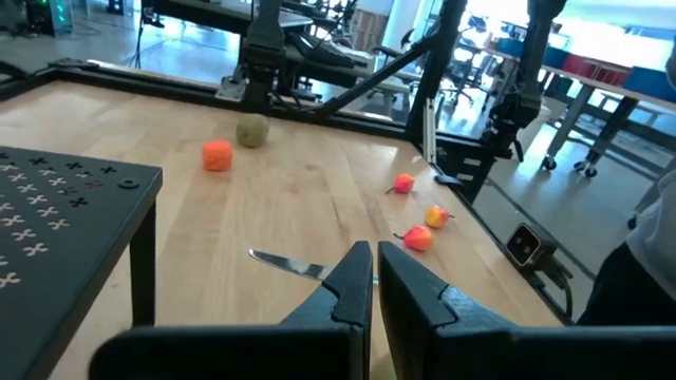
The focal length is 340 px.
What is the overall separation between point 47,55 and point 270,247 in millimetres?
4199

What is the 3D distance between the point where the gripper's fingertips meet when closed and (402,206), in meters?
0.419

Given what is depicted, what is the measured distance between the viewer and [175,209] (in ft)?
1.265

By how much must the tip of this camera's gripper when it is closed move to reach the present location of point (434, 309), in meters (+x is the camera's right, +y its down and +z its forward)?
(0.007, 0.003, -0.046)

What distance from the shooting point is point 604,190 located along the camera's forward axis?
3.705m

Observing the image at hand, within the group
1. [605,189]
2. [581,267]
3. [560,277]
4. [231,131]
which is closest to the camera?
[560,277]

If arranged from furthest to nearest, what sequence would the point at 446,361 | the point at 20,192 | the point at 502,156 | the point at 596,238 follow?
the point at 596,238 > the point at 502,156 > the point at 20,192 > the point at 446,361

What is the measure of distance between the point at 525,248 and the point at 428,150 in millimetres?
346

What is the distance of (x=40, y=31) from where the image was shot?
12.612ft

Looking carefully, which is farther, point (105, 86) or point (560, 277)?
point (105, 86)

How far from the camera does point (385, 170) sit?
0.622 m

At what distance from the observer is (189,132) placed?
566 millimetres

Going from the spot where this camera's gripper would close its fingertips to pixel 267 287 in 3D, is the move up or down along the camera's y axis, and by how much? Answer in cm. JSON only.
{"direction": "down", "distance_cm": 6.9}

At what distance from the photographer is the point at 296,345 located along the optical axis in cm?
3.5

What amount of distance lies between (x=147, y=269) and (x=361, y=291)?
0.661ft

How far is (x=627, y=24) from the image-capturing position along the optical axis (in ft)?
12.380

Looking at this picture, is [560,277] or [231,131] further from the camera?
[231,131]

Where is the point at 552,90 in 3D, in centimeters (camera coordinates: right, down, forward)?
(283.5, -137.9, 452.4)

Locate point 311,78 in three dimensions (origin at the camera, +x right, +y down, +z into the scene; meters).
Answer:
(-0.098, -0.379, 1.127)

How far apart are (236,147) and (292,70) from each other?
1.913 ft

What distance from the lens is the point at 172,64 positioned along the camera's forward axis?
3.537 m

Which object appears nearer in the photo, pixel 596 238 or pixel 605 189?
pixel 596 238

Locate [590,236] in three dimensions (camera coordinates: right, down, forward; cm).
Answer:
(196.4, 34.2, 265.4)

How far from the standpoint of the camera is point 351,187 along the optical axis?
53.2 cm

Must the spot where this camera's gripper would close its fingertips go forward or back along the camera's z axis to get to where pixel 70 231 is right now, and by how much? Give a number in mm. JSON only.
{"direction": "forward", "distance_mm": 28}

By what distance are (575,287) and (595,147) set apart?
8.413ft

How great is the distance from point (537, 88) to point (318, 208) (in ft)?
2.131
